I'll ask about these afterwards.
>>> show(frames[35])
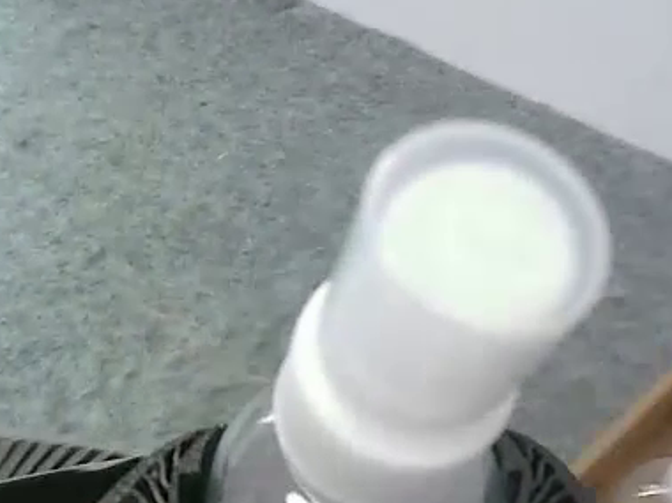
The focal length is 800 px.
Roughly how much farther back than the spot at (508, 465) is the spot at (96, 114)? about 16.6 inches
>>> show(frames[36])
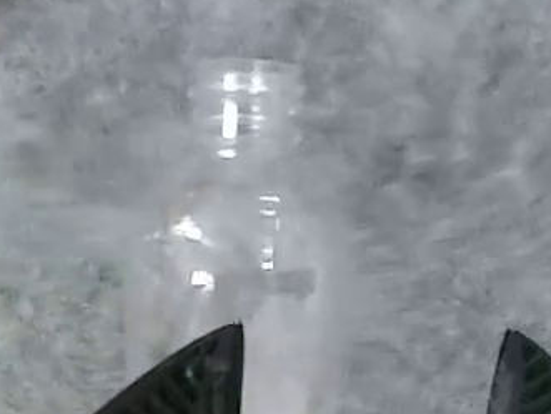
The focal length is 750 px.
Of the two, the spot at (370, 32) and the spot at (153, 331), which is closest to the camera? the spot at (370, 32)
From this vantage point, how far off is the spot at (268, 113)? about 6.1 inches
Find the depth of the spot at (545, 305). about 6.6 inches
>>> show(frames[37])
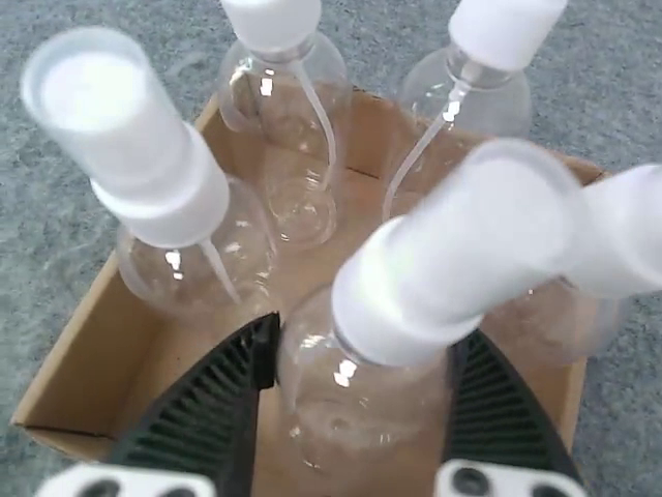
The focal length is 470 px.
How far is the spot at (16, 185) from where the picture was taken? about 9.9 inches
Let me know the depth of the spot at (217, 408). about 4.1 inches
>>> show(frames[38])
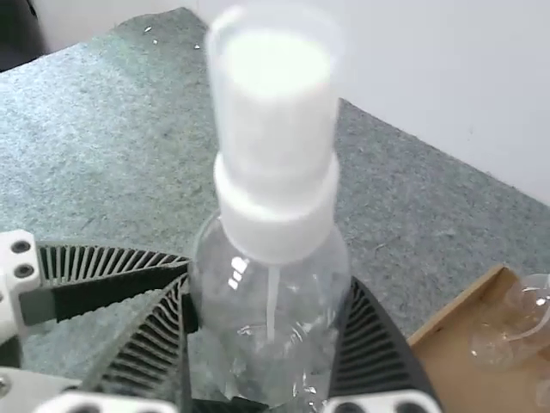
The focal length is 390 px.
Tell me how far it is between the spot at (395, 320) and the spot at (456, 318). about 1.9 inches
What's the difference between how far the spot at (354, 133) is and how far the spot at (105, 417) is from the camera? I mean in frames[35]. about 5.7 inches
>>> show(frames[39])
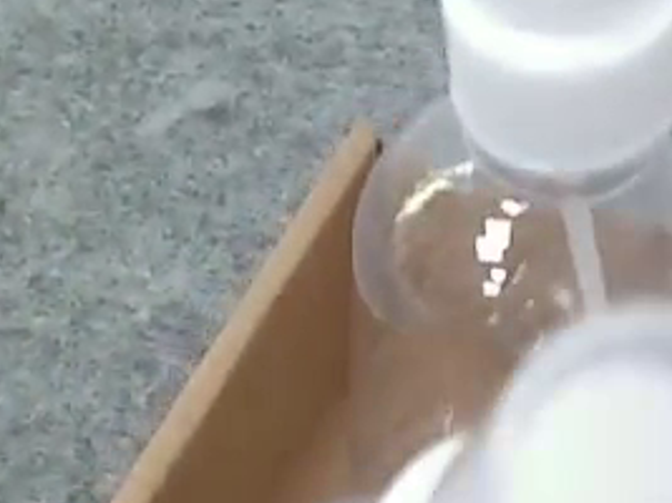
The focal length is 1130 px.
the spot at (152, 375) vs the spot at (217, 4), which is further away the spot at (217, 4)
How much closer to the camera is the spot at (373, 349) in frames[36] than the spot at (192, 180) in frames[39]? 3.4 inches
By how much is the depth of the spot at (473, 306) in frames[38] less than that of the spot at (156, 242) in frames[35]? 5.5 inches
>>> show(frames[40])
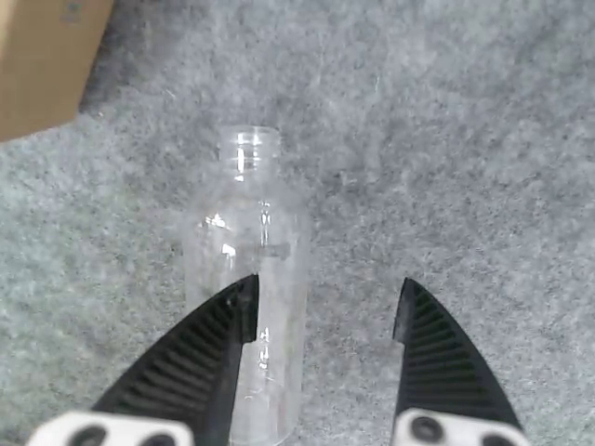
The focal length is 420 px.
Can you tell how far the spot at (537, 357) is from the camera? about 7.6 inches
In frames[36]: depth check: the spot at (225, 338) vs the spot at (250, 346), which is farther the spot at (250, 346)
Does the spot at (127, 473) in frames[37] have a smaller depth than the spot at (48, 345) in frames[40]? yes
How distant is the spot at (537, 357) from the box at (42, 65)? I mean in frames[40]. about 8.6 inches
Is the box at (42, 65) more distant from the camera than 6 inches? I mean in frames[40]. no
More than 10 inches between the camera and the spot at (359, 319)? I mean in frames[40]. no
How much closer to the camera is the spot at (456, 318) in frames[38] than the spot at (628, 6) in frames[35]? 8.9 inches
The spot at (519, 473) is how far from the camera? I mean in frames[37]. about 3.1 inches
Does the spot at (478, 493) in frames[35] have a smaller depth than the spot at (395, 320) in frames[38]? yes
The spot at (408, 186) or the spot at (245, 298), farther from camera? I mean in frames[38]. the spot at (408, 186)
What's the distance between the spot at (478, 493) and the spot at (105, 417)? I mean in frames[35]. about 12.0 inches
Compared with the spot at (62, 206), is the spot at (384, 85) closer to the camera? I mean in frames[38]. no
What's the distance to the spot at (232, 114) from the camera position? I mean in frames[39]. about 10.7 inches
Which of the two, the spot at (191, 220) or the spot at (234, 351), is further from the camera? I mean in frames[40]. the spot at (191, 220)
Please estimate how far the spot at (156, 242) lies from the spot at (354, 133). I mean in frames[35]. about 5.9 inches
